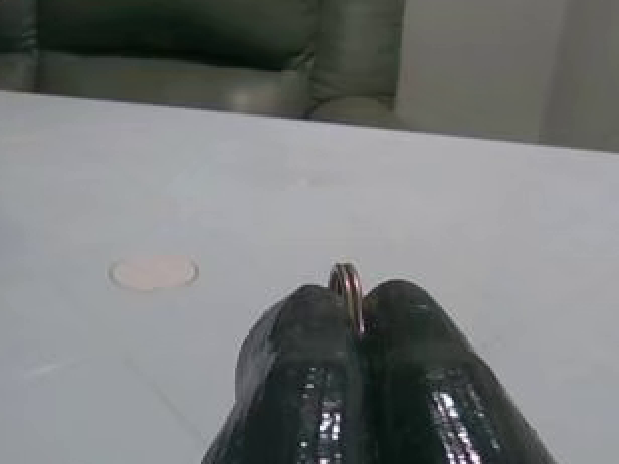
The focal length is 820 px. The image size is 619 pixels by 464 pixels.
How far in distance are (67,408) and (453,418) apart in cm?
27.8

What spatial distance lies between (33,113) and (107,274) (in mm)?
485

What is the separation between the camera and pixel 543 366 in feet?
1.297

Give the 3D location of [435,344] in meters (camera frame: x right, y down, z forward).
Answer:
(0.012, 0.011, 0.077)

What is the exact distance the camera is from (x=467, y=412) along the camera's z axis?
0.223 feet

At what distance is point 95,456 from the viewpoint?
29.2 cm

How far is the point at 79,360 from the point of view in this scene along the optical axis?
0.350 metres

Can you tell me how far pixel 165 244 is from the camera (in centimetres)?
48.0

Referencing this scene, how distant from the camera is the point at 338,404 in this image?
2.69 inches

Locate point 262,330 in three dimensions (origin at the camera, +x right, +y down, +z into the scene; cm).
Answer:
(-0.6, 1.3, 10.4)

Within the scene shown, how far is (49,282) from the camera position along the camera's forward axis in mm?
419

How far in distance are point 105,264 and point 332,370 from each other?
392 mm

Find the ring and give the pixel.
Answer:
(346,286)

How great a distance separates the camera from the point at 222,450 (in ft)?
0.223
